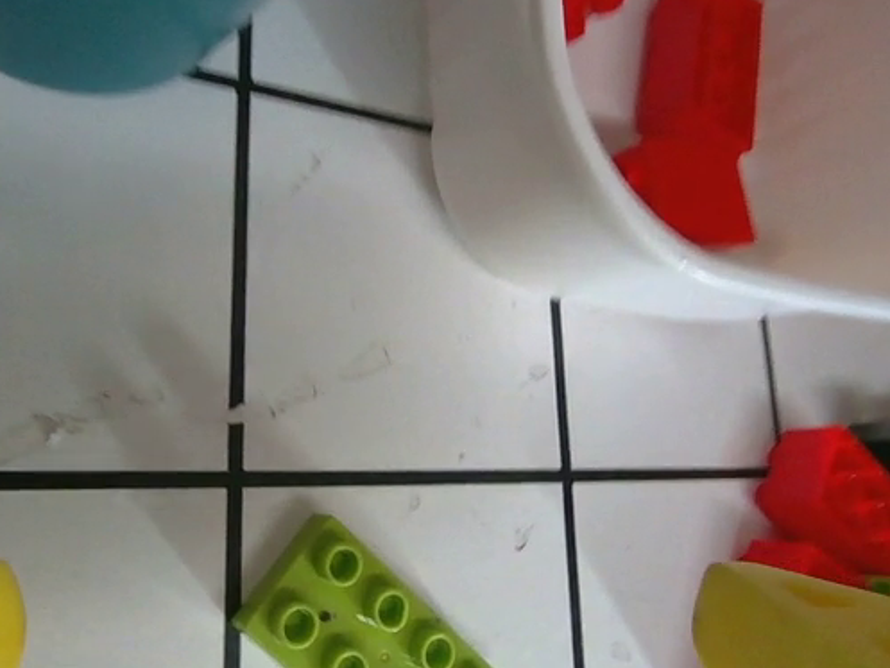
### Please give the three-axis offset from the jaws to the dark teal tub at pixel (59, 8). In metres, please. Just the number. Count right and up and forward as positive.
[-0.049, +0.070, +0.059]

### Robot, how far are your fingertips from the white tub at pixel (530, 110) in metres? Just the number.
0.106

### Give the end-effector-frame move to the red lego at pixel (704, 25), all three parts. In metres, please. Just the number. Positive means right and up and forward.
[+0.117, +0.062, +0.187]

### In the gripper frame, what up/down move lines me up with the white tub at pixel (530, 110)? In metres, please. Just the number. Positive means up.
+0.049

